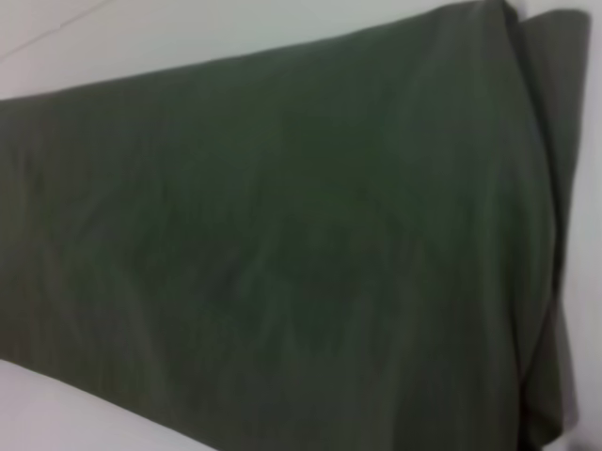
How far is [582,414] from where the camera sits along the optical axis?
0.207 m

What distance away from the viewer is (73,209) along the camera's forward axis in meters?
0.430

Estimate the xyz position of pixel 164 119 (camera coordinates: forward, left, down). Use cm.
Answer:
(39.0, 9.7, -7.3)

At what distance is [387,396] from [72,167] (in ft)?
1.039

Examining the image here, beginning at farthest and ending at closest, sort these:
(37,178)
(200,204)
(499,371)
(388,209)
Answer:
(37,178) > (200,204) > (388,209) > (499,371)

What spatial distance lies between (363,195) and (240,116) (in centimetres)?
10.8

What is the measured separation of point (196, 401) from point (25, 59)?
0.403 metres

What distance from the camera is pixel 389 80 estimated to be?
286mm

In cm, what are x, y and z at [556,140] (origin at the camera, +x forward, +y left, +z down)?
(23.3, -10.1, -3.5)

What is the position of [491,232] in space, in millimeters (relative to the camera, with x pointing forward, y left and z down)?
(238, -77, 2)

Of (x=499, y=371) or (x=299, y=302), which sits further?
(x=299, y=302)

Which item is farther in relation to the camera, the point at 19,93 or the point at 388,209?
the point at 19,93

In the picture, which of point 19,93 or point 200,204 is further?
point 19,93

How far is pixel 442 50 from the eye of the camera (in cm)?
27.1

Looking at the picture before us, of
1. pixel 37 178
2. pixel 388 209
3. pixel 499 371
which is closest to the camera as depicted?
pixel 499 371

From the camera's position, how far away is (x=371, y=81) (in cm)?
29.3

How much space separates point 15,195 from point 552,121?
0.431m

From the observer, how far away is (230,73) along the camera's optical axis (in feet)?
1.182

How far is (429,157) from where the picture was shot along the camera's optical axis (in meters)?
0.262

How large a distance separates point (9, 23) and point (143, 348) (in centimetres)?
42.3

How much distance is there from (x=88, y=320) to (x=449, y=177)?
0.867 ft

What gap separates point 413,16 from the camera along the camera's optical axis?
287mm

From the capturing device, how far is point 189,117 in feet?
1.227
